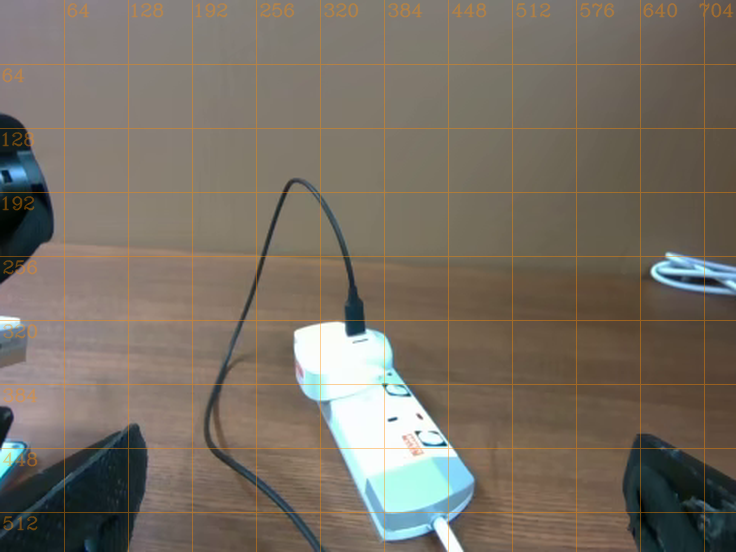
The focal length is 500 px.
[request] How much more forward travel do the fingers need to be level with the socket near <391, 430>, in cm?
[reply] 18.6 centimetres.
